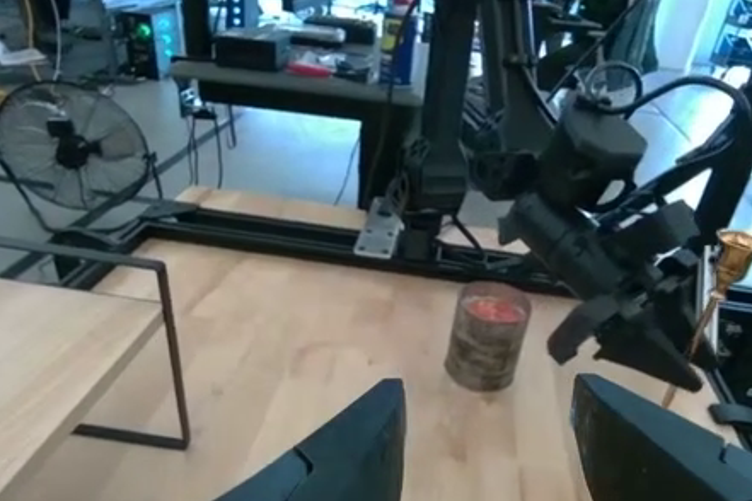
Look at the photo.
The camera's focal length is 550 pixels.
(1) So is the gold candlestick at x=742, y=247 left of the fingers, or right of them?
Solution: Right
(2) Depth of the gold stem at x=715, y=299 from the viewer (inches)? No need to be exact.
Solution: 16 inches
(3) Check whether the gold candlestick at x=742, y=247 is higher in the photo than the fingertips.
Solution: Yes
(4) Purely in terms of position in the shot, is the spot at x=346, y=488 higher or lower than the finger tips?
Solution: Lower
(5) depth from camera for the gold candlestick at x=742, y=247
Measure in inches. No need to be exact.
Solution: 14 inches
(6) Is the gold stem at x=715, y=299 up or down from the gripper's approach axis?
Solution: Down
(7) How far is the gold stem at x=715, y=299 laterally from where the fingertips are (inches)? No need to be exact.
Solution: Right by 8 inches
